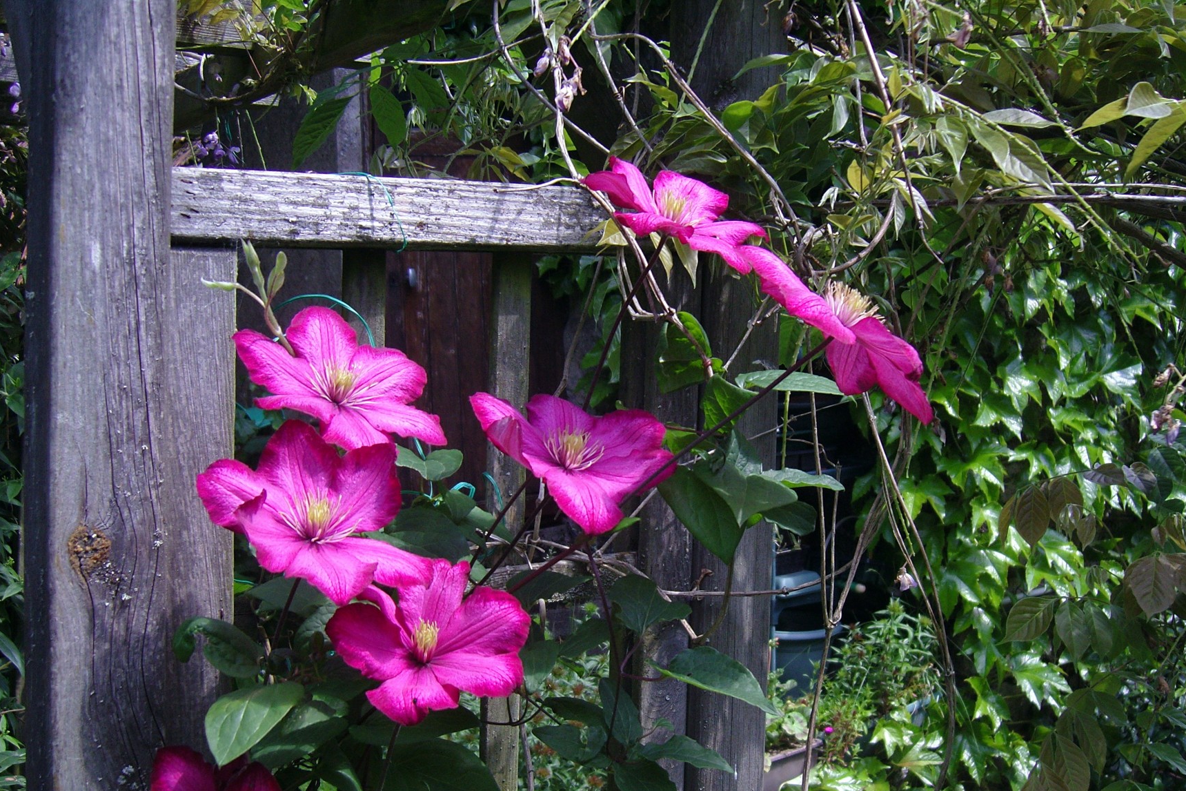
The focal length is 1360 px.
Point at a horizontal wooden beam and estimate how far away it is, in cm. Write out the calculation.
Position in the image: (377, 212)
Endpoints: (174, 204), (599, 220)
Size in pixels = √((599 - 174)² + (220 - 204)²) = 425 px
True size ≈ 30.3 cm
Distance = focal length × true size / size in pixels = 1360 × 30.3 / 425 = 97.0 cm
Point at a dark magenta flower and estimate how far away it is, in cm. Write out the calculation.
Position in the image: (314, 512)
Endpoints: (213, 464), (428, 562)
Size in pixels = √((428 - 213)² + (562 - 464)²) = 236 px
True size ≈ 14.1 cm
Distance = focal length × true size / size in pixels = 1360 × 14.1 / 236 = 81.3 cm
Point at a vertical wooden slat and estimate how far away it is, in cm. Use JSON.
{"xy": [193, 534], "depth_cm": 94.3}
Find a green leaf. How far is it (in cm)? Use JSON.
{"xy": [442, 778], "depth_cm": 90.0}
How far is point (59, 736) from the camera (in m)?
0.890
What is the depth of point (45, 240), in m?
0.874
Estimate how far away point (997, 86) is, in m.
1.065
